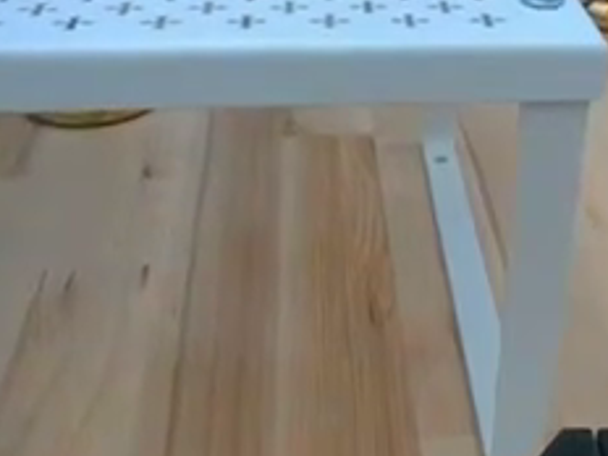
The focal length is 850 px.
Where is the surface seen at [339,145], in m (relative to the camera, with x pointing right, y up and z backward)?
(0.019, 0.041, -0.440)

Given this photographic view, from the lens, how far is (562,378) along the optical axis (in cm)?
28.7

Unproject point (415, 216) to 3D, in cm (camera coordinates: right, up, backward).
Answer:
(5.0, 0.6, -38.2)

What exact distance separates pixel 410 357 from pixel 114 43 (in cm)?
16.7

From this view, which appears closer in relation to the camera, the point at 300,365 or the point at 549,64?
the point at 549,64

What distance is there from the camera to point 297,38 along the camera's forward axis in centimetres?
17.9

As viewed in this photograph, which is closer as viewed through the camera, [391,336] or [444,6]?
[444,6]

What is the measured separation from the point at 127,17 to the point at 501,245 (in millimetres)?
211

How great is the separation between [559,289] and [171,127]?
0.293 m

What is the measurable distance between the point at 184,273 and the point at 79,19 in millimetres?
179

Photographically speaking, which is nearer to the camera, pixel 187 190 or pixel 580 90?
pixel 580 90

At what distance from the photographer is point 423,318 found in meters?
0.323

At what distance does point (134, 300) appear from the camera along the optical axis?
0.348 m

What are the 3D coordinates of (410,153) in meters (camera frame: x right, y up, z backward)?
(0.053, 0.037, -0.431)

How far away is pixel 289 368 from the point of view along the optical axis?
30.7 centimetres

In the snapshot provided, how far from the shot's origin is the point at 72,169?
43.6 centimetres

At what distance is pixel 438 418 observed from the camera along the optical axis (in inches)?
10.97

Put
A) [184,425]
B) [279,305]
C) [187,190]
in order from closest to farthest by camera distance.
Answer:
[184,425], [279,305], [187,190]

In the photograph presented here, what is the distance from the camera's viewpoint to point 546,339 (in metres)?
0.222

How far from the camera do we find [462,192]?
0.394 metres

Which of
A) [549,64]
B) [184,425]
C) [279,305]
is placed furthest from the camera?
[279,305]

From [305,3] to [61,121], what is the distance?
305 millimetres

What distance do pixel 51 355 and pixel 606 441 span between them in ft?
0.861
